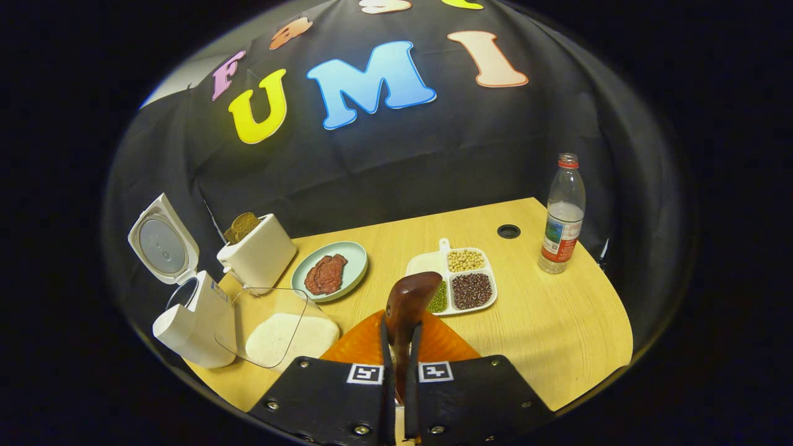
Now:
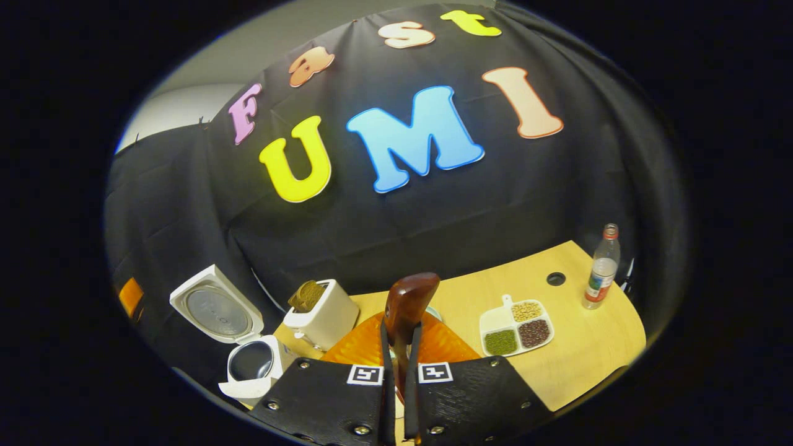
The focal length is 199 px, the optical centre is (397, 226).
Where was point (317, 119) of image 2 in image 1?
[283, 71]
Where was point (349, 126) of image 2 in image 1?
[309, 75]
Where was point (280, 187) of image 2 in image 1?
[241, 130]
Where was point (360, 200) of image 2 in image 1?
[309, 138]
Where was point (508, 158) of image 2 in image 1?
[461, 100]
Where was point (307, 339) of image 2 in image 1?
[235, 275]
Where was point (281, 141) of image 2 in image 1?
[249, 92]
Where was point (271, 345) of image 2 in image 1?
[199, 280]
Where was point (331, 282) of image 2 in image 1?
[268, 216]
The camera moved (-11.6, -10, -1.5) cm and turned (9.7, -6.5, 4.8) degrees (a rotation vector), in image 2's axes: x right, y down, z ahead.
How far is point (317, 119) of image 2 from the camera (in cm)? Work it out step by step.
Same point in image 1: (283, 71)
Lens distortion: too large to triangulate
Depth by eye ≈ 52.2 cm
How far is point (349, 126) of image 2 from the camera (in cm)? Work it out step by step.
Same point in image 1: (309, 75)
Lens distortion: too large to triangulate
Depth by eye ≈ 51.2 cm
